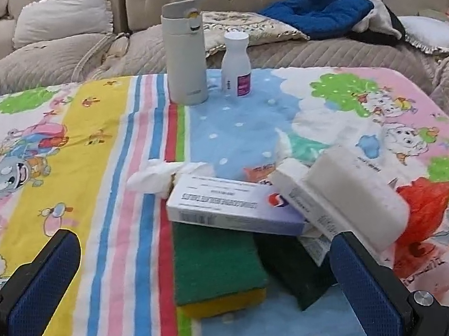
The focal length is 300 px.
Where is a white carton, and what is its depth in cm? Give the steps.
Position in the image: (234, 207)
Edge pixels: (170, 196), (300, 214)
Span in the image = sqrt((300 - 170)^2 + (214 - 196)^2) = 131 px
Real span ≈ 10.8 cm
Distance = focal length * real span / span in the image = 300 * 10.8 / 131 = 24.7 cm
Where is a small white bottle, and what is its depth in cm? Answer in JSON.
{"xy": [236, 64], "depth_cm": 46.3}
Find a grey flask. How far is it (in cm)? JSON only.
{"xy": [184, 55], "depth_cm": 42.8}
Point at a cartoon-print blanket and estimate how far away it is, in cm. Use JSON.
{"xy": [93, 147], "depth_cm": 38.7}
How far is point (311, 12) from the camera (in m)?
1.26
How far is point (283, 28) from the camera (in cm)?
105.3
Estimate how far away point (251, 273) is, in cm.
20.1
